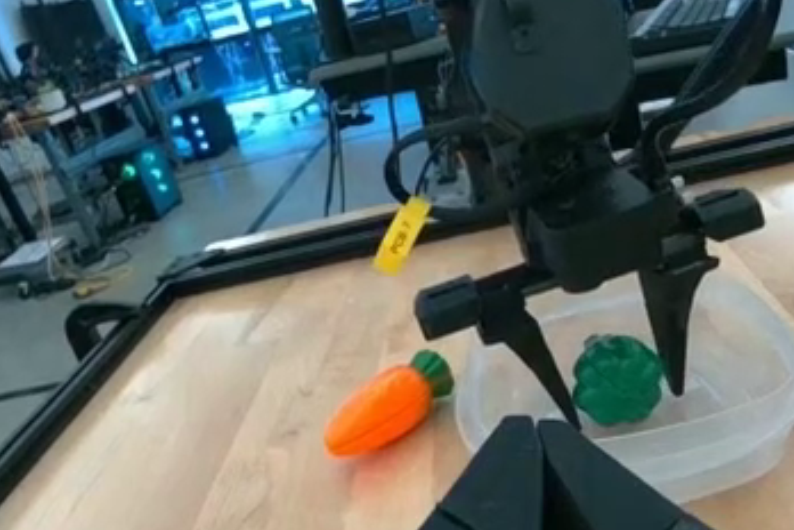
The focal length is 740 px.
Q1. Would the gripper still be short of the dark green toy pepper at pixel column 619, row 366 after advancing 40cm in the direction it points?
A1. No

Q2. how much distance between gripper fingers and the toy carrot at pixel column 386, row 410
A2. 34.1cm from the fingertips.

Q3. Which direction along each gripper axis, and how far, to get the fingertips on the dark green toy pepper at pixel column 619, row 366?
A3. It's 6.6cm to the right, 9.9cm down and 26.9cm forward in the gripper's frame.

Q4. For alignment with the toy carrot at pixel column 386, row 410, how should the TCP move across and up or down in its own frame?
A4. In the gripper's frame, pointing the fingers straight at the toy carrot at pixel column 386, row 410 calls for a shift of 6.5cm to the left and 14.1cm down.

